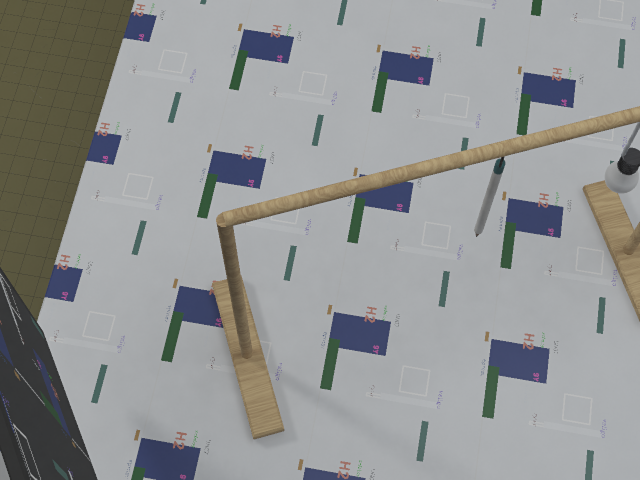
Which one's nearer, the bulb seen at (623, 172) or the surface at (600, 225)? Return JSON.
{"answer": "bulb seen at (623, 172)"}
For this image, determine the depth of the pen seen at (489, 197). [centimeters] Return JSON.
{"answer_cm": 86.9}
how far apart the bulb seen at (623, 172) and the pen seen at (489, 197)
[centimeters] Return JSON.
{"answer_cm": 11.2}
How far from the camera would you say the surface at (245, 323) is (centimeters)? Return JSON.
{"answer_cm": 95.5}
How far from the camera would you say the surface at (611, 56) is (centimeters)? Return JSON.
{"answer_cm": 119.7}
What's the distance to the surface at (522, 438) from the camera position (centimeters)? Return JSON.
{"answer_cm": 102.1}
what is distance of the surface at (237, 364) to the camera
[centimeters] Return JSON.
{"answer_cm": 103.7}
